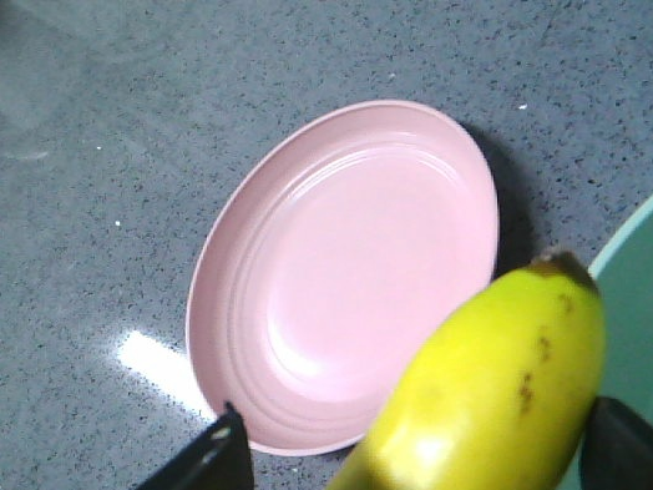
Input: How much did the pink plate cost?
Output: I can't tell the plate's price from a photo.
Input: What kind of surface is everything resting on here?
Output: It's a grey, speckled surface that looks a bit like stone.
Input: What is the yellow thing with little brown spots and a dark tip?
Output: It looks like a banana.
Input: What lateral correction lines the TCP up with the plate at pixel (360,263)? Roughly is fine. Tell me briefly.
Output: My estimate is 0.02 metres to the left.
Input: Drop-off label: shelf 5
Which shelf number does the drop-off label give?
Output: Shelf 5
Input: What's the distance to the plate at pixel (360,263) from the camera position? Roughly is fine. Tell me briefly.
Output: Roughly 0.34 metres from the viewpoint.
